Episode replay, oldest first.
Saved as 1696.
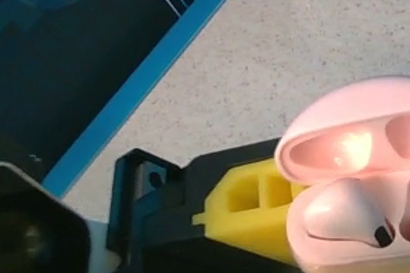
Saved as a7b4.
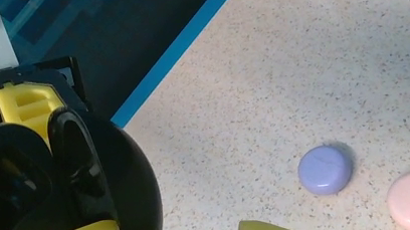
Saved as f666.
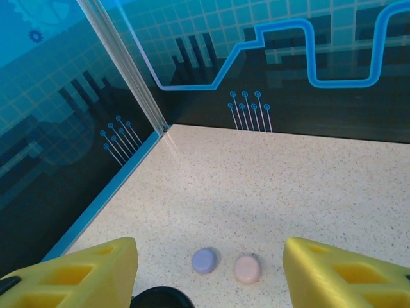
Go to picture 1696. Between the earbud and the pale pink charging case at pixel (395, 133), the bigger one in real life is the pale pink charging case.
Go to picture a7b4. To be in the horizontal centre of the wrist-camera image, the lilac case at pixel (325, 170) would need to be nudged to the left.
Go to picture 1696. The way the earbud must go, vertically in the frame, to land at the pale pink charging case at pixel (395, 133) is up.
